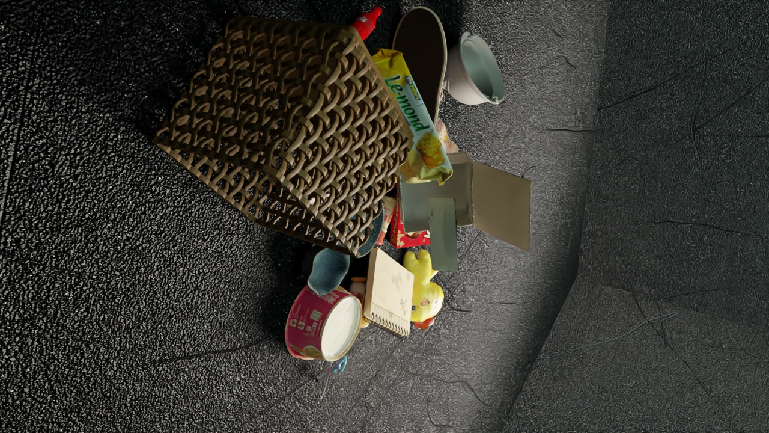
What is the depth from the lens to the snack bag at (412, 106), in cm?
95.2
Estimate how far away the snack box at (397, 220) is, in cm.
132.8
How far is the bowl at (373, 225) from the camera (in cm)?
112.9
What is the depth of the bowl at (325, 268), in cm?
106.2
